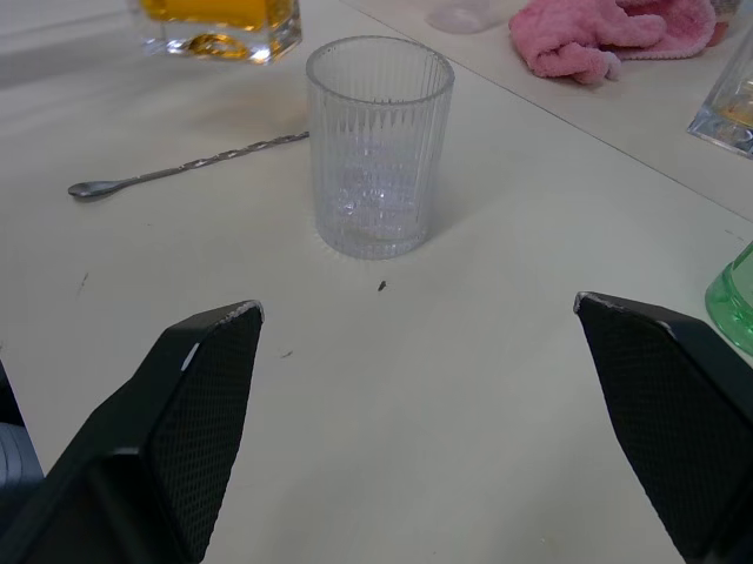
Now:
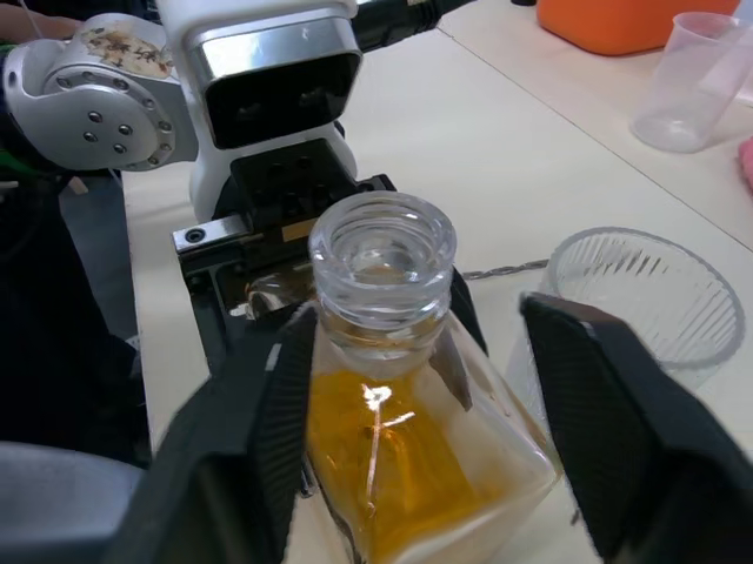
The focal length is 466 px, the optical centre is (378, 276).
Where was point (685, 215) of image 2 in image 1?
[468, 76]
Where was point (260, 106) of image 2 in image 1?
out of view
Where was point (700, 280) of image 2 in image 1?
[430, 62]
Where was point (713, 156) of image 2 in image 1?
[493, 35]
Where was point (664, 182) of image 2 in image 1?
[453, 55]
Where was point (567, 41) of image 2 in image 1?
out of view
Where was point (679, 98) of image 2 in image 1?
out of view
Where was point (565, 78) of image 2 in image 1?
out of view
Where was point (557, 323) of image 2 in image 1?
on the gripper
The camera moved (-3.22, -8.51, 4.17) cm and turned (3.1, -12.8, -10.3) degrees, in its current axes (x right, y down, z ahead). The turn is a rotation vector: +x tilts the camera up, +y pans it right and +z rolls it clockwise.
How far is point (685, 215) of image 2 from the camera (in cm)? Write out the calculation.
Match in image 1: (468, 76)
Lens distortion: small
Corrected for the turn = (468, 76) rotated by (-3.1, 12.8, 10.3) degrees = (614, 120)
Parallax in y = 120 - 215 = -95 px
Pixels from centre = 120 - 276 = -156 px
Depth = (focal length * move down - pixels from centre * move ahead) / parallax = (466 * (-8.51) - (-156) * 4.17) / (-95) = (-3965.66 - (-650.52)) / (-95) = -3315.14 / (-95) = 34.9 cm
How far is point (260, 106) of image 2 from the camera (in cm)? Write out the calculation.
Match in image 1: out of view, so can't triangulate
Depth ~ 11.8 cm
